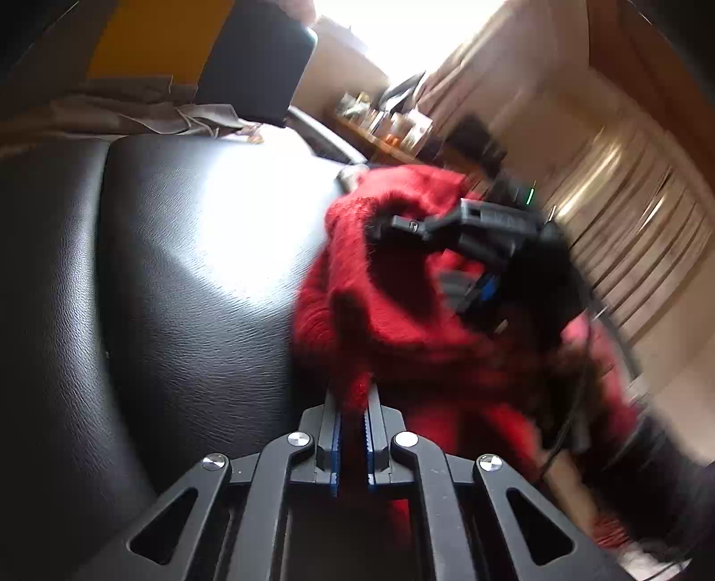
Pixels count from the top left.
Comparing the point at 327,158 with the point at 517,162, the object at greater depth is the point at 517,162.
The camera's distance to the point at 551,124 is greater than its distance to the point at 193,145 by 1.47 meters.
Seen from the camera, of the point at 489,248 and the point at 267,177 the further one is the point at 267,177.
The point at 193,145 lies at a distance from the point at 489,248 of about 0.41 meters.
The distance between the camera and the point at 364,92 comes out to 1.15 meters.
